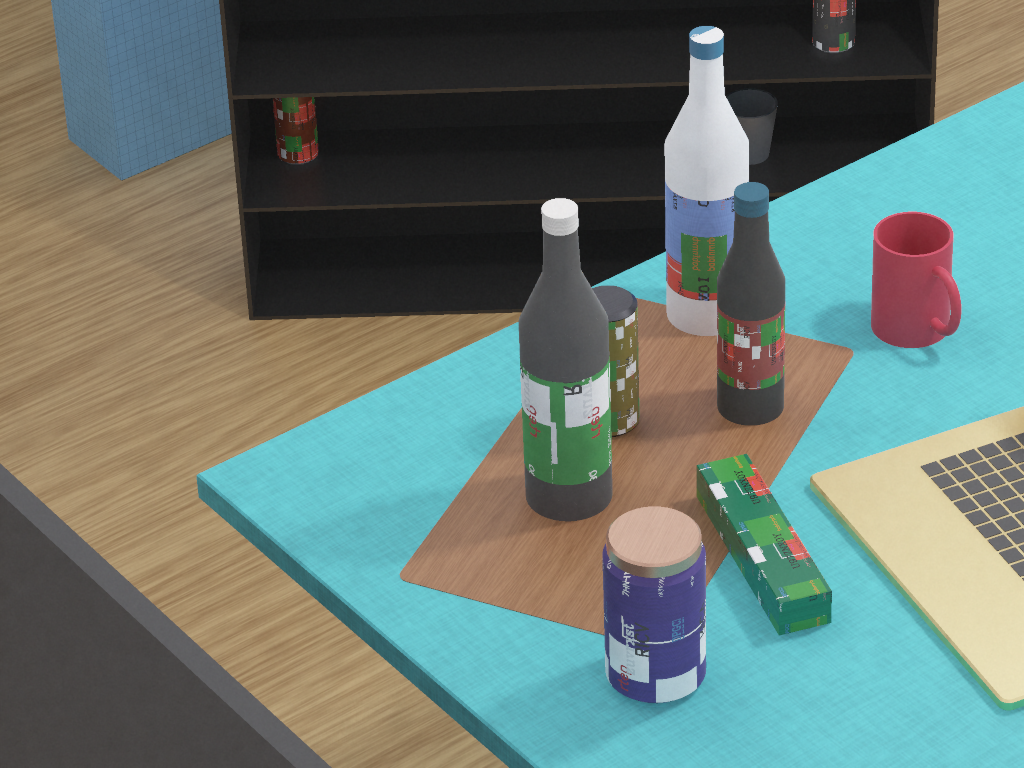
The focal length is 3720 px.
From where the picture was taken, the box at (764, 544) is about ten feet away.
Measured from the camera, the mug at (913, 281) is eleven feet away.
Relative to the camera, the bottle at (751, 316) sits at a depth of eleven feet.
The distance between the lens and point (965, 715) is ten feet.
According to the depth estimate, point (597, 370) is ten feet from the camera.
